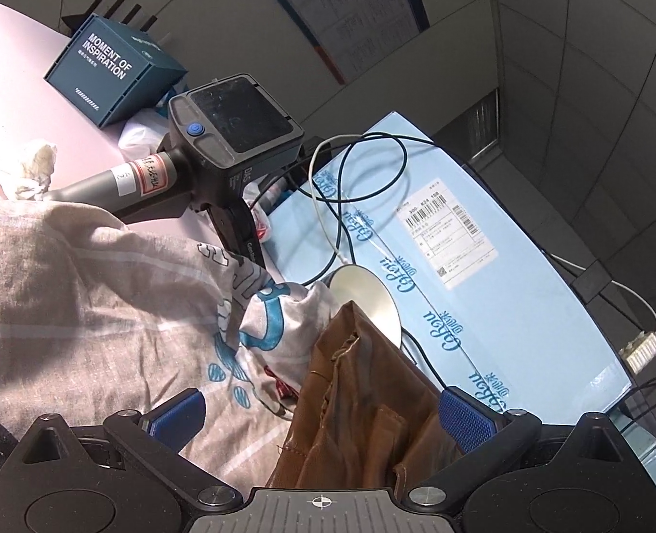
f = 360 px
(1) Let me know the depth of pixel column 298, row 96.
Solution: 200.3 cm
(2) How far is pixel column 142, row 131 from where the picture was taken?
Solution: 33.0 cm
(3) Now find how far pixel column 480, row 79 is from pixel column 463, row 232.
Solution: 306.5 cm
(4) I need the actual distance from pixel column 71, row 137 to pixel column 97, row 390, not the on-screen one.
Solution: 27.8 cm
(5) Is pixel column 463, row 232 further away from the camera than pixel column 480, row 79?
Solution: no
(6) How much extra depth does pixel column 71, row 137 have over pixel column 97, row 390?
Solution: 14.4 cm
